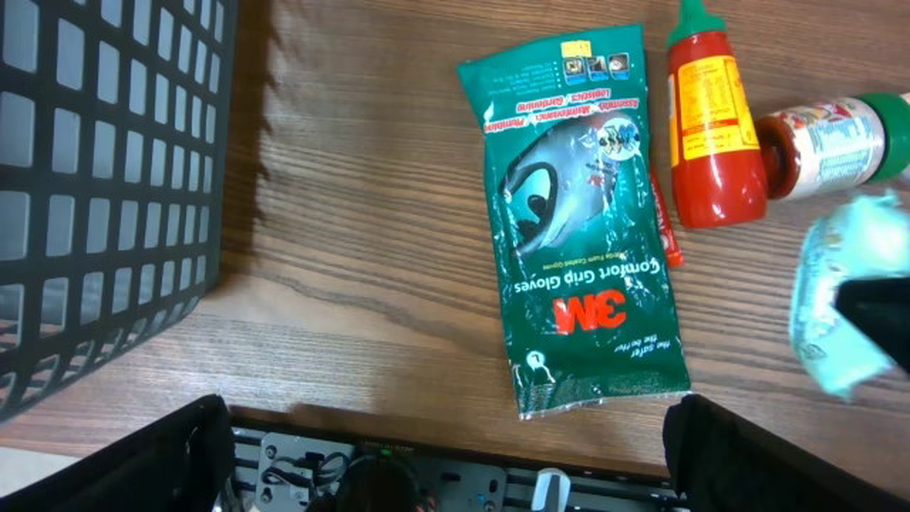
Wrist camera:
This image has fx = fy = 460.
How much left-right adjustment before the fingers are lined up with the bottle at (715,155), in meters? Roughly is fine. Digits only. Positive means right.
0.18
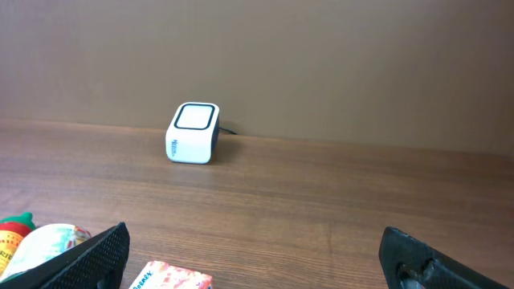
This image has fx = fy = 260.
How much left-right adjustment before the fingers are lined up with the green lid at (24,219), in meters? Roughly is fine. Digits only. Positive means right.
-0.28
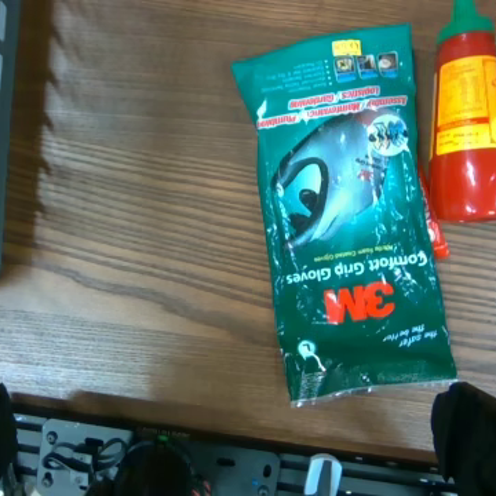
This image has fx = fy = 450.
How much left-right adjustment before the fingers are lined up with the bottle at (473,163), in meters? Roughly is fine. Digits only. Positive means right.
0.18
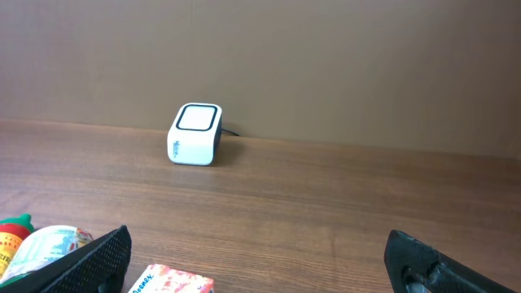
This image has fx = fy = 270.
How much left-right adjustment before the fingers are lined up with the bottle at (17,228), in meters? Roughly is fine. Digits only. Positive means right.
-0.27
